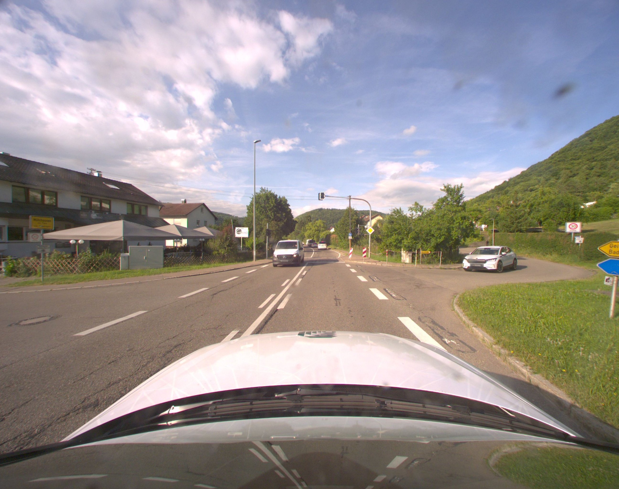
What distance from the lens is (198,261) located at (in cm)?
2169

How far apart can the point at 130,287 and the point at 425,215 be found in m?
20.2

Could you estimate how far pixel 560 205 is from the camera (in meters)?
30.0

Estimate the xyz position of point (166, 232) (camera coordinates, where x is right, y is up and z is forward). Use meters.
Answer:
(-13.15, 0.92, 20.61)

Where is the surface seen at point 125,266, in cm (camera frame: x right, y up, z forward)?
(-1210, -150, 1484)

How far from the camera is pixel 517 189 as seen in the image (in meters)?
34.5

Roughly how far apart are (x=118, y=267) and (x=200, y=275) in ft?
23.0

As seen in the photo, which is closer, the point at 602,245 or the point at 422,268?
the point at 422,268

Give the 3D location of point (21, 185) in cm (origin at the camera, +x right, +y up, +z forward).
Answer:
(-2461, 480, 1949)

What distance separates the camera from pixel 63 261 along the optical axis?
47.0ft

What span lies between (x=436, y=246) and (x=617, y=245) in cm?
1288

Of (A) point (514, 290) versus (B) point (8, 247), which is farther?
(B) point (8, 247)

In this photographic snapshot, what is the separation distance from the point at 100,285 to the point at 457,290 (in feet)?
49.0

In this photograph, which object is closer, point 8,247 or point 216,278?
point 216,278

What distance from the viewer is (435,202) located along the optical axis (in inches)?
778

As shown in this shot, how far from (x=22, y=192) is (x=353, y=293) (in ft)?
102

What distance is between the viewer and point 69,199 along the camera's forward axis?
74.5ft

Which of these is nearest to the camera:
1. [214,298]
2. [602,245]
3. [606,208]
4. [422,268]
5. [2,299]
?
[214,298]

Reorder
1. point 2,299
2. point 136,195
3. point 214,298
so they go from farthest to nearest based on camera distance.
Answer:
1. point 136,195
2. point 2,299
3. point 214,298

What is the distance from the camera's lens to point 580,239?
1880cm

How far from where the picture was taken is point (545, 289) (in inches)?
304

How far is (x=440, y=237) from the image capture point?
17.5 meters

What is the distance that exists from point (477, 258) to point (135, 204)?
120 feet
